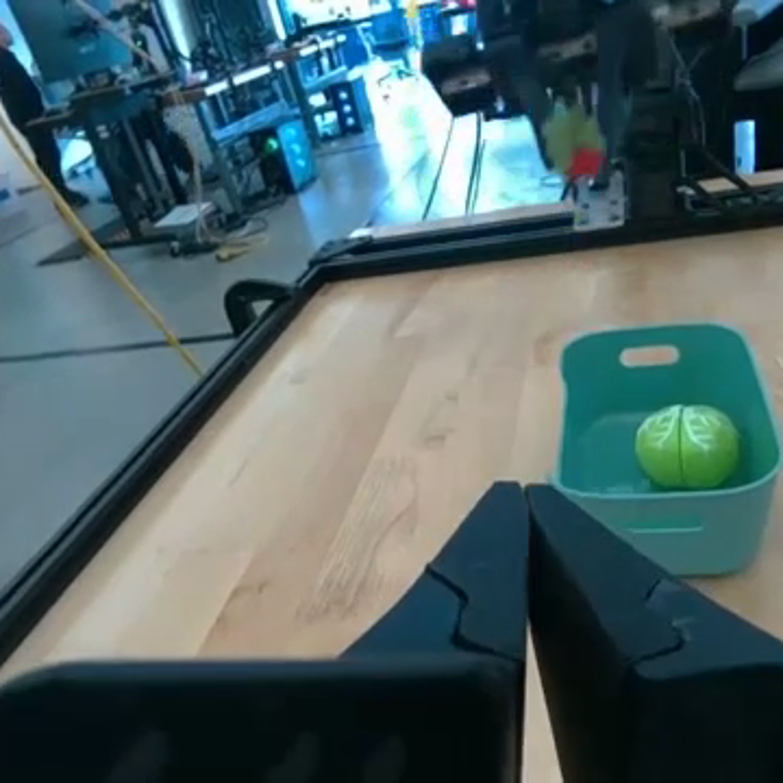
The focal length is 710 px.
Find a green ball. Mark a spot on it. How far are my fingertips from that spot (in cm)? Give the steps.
Where the fingertips would meet: pixel (530, 521), depth ≈ 11.0 cm
Green ball: pixel (688, 436), depth ≈ 35.2 cm
Forward = object depth - fingertip depth = 35.2 - 11.0 = 24.2 cm
Right of the fingertips ≈ 10.2 cm
Down from the fingertips ≈ 0.0 cm
Straight-line distance = √(forward² + right² + down²) = √(24.2² + 10.2² + 0.0²) = 26.3 cm
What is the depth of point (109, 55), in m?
3.714
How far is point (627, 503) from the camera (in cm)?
30.1
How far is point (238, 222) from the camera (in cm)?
429.2
